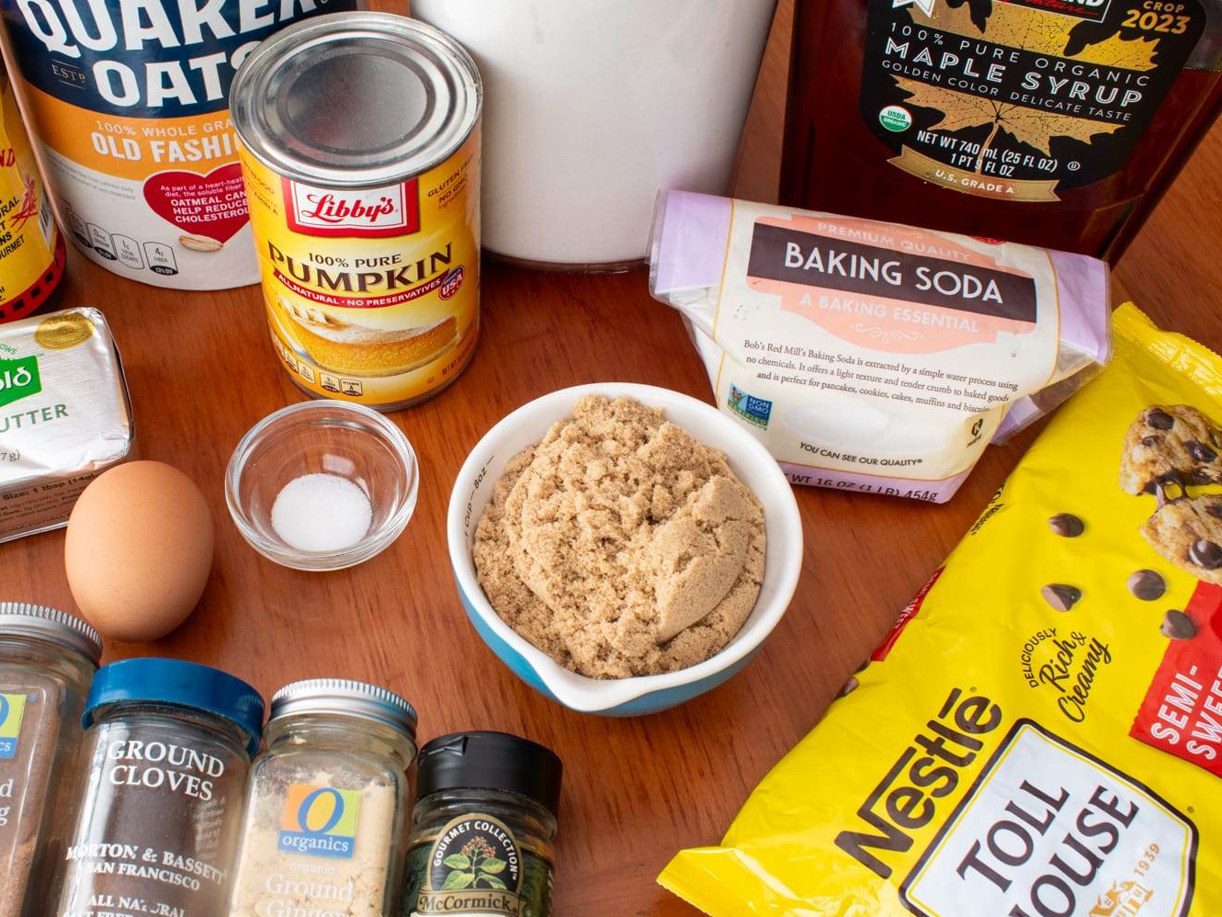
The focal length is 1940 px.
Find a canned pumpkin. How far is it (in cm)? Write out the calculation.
Pixel: (364, 201)
Edge pixels: (346, 14), (384, 407)
Size in the image = sqrt((384 - 346)^2 + (407 - 14)^2) = 395 px
Physical size ≈ 12.7 cm
Distance = focal length * physical size / size in the image = 1940 * 12.7 / 395 = 62.4 cm
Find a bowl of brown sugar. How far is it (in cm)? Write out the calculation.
Pixel: (624, 546)
Edge pixels: (447, 516), (797, 575)
Size in the image = sqrt((797 - 447)^2 + (575 - 516)^2) = 355 px
Physical size ≈ 11.0 cm
Distance = focal length * physical size / size in the image = 1940 * 11.0 / 355 = 60.1 cm
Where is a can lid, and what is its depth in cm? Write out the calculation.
Pixel: (355, 98)
Edge pixels: (231, 107), (479, 90)
Size in the image = sqrt((479 - 231)^2 + (107 - 90)^2) = 249 px
Physical size ≈ 7.9 cm
Distance = focal length * physical size / size in the image = 1940 * 7.9 / 249 = 61.6 cm
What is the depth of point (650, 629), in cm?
58.6
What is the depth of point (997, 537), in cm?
63.2
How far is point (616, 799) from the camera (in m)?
0.61
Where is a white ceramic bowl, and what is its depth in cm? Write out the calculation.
Pixel: (626, 686)
Edge pixels: (446, 537), (802, 563)
Size in the image = sqrt((802 - 446)^2 + (563 - 537)^2) = 357 px
Physical size ≈ 11.0 cm
Distance = focal length * physical size / size in the image = 1940 * 11.0 / 357 = 59.8 cm
